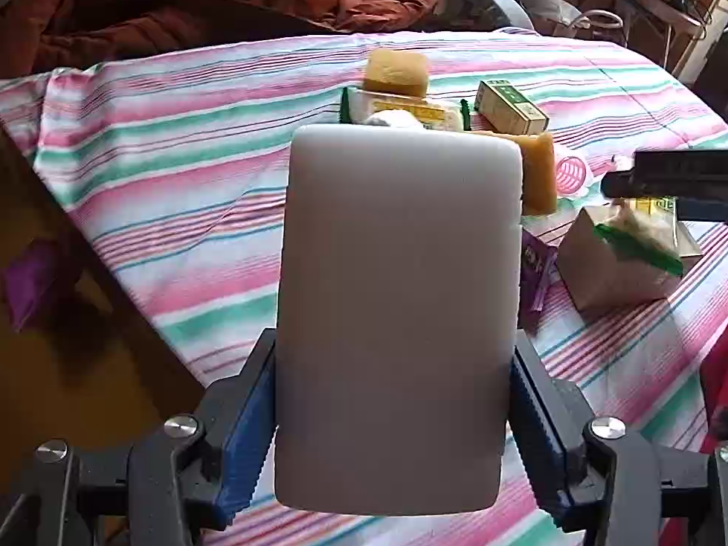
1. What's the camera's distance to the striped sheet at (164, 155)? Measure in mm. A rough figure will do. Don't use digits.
Two hundred ninety-eight millimetres.
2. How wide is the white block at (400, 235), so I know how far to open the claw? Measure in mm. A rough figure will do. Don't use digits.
Fifty-six millimetres.
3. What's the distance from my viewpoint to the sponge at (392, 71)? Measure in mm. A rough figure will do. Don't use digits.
Three hundred seventy-three millimetres.
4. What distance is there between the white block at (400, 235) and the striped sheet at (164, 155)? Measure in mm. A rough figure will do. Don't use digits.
Two hundred fifty-nine millimetres.
